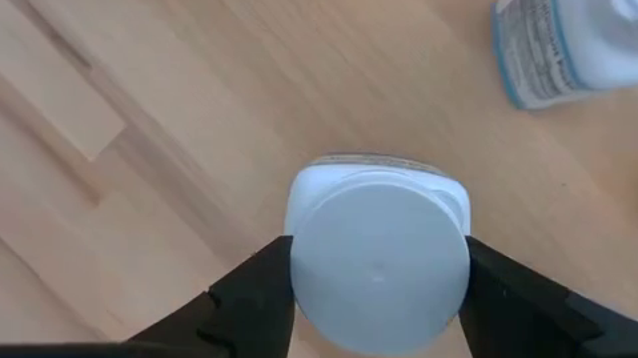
i need the depth for the white bottle
Give it in inches. -> Somewhere near 3.6 inches.
Find the true width of the cap. Give it in inches. -> I'd estimate 1.5 inches.
If I'm looking through this camera, how far away is the cap in inches? -> Estimated at 3.7 inches.
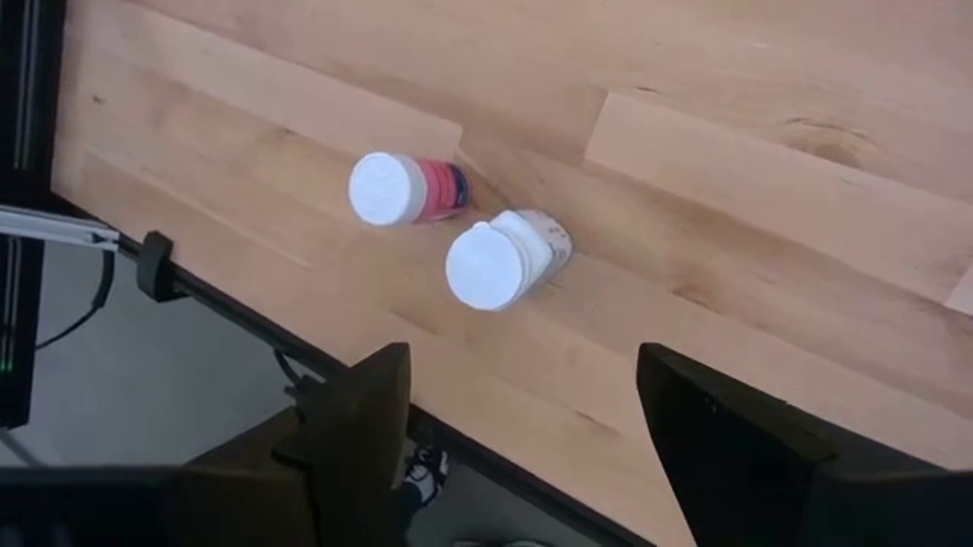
i need the depth for the pink bottle at x=402, y=186
Give it in inches. -> Somewhere near 9.9 inches.
Find the true width of the pink bottle at x=402, y=186. Give it in inches. -> I'd estimate 1.4 inches.
If I'm looking through this camera, how far away is the large white bottle at x=502, y=260 in inches? -> Estimated at 9.0 inches.
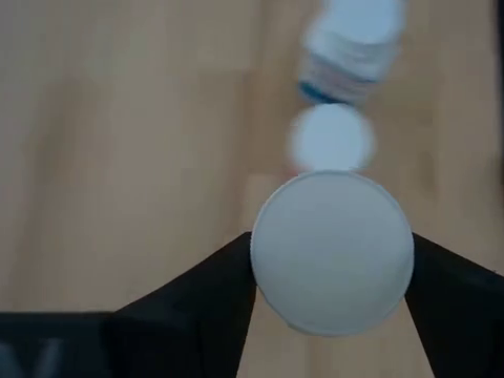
i need the depth for the white round cap
Give it in inches. -> Somewhere near 3.5 inches.
Find the true width of the white round cap. Give it in inches. -> I'd estimate 1.7 inches.
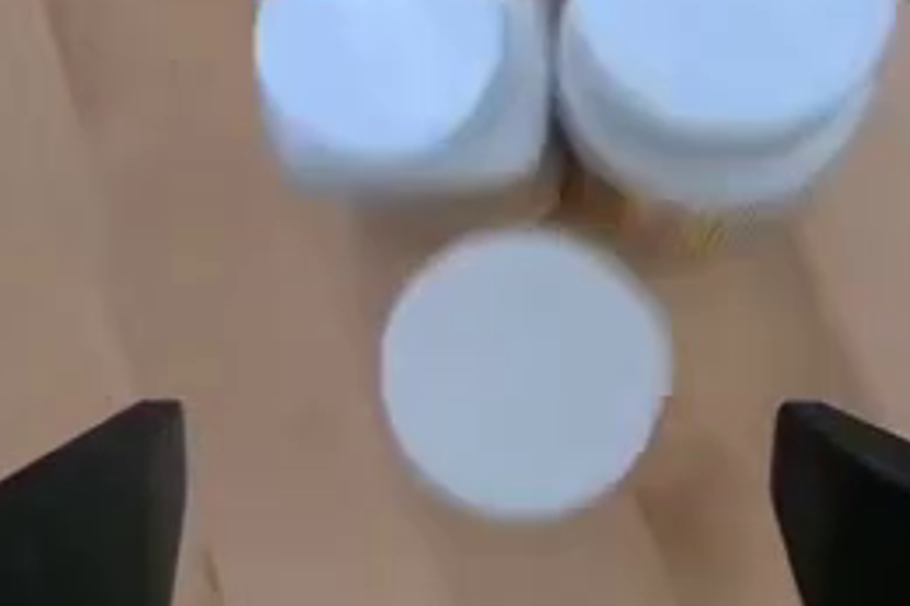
i need the depth for the white cap
Give it in inches. -> Somewhere near 7.0 inches.
Find the true width of the white cap. Give it in inches. -> I'd estimate 1.8 inches.
